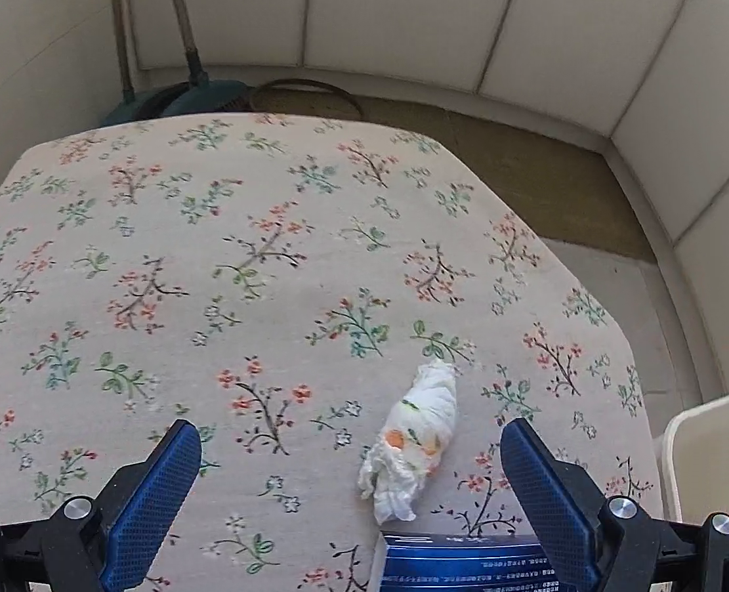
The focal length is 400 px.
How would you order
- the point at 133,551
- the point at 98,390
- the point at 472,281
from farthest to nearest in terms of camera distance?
the point at 472,281
the point at 98,390
the point at 133,551

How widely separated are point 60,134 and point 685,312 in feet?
4.085

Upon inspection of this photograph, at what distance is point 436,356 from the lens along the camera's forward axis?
25.1cm

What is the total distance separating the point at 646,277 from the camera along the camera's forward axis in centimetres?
72.7

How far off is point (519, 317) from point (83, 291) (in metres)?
0.307

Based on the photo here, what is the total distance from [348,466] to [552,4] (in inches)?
35.85

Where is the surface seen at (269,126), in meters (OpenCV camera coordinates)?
(-0.084, -0.153, 0.334)

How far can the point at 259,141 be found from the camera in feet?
1.048

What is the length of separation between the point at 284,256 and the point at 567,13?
2.748 feet

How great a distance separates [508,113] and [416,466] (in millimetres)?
945

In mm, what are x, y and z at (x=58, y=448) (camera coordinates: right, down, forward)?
(-181, 88, 176)

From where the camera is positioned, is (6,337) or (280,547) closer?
(280,547)

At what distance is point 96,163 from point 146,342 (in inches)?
7.70

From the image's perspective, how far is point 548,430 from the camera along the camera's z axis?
233mm

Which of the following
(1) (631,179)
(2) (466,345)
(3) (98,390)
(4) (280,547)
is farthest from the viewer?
(1) (631,179)

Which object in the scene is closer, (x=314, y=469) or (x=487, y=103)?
(x=314, y=469)

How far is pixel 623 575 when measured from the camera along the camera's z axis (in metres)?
0.048

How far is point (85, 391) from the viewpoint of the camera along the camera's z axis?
0.198m

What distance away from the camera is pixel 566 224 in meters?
0.755

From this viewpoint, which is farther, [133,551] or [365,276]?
[365,276]

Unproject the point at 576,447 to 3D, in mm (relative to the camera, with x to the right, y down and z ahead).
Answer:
(141, 98, 228)

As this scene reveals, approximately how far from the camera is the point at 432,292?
27.6 centimetres

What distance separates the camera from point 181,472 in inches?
3.66
